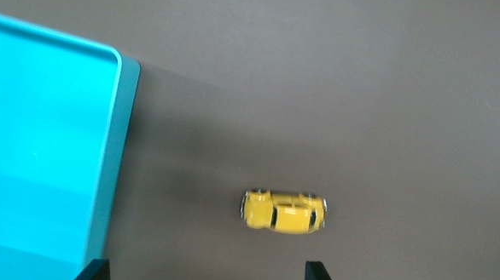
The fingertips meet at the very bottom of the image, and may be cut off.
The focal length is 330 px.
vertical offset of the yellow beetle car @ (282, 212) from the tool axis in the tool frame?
Move the gripper 5 cm down.
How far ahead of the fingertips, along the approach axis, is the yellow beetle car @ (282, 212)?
25 cm from the fingertips.
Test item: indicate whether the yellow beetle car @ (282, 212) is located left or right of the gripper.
Should be right.
